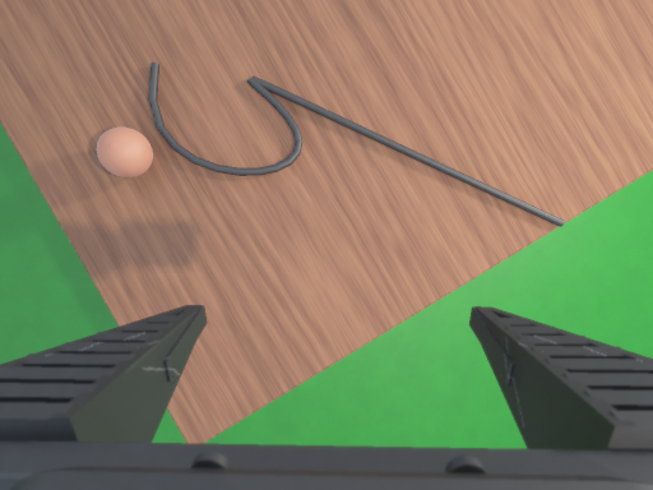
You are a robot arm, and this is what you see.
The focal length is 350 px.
Q: Depth reading at the ball near (124,152)? (in inches)
A: Roughly 10.7 in
Q: please estimate depth for the surface at (496,86)
(in inches)
A: Roughly 12.9 in
Q: What's the depth of the surface at (87,160) in this frame? (in inches)
A: Roughly 12.0 in
Q: Does the surface at (186,91) sit beyond the 5 in mark from the camera? Write 1 for yes and 0 for no.
A: 1
